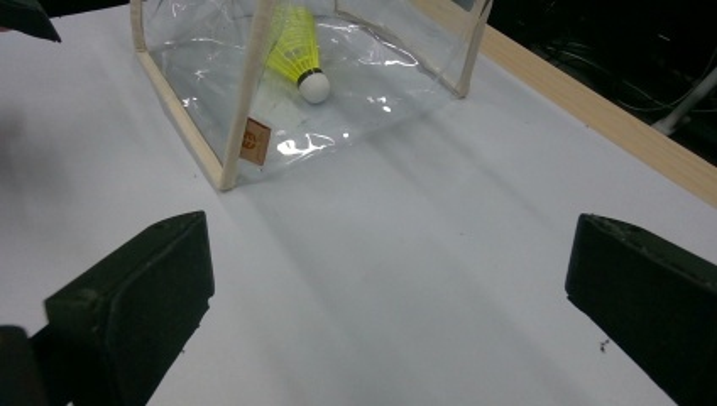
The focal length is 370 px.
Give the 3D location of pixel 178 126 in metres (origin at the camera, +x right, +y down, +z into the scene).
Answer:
(-0.149, -0.063, 0.303)

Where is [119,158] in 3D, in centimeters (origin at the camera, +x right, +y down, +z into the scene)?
(-18.1, -3.4, 27.8)

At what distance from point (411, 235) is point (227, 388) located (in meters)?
0.145

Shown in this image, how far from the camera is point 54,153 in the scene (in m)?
0.275

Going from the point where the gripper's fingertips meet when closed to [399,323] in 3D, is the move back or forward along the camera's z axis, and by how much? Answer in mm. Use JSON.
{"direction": "forward", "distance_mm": 107}

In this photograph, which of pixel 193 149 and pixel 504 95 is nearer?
pixel 193 149

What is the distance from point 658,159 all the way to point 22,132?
55.9cm

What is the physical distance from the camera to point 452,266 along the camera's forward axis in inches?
9.69

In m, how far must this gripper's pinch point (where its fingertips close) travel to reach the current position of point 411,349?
0.128

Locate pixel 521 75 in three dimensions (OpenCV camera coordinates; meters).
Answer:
(0.190, -0.148, 0.425)

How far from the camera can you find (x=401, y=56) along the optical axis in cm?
39.2

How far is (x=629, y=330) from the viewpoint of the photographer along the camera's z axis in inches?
2.92

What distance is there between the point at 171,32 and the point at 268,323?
1.012 feet

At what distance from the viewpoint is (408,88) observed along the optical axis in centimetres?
36.0

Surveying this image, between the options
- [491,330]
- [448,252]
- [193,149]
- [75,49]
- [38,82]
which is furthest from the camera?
[75,49]

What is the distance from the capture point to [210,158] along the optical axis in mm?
275

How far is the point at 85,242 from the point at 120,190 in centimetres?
4.4

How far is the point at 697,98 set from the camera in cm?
121.8

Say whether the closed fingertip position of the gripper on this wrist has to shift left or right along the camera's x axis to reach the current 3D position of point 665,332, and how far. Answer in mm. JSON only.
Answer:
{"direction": "right", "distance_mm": 48}

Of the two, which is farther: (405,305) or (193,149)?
(193,149)

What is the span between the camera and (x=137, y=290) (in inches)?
2.36

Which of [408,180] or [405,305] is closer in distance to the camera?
[405,305]

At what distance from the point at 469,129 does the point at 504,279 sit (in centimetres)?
14.6

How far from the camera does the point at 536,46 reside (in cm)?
161.6

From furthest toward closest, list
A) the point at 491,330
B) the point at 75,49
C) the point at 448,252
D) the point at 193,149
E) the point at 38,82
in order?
the point at 75,49
the point at 38,82
the point at 193,149
the point at 448,252
the point at 491,330

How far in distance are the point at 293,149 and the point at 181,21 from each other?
19.4 cm

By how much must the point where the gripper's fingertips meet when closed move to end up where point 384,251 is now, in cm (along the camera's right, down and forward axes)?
(0.9, 2.6, 13.7)
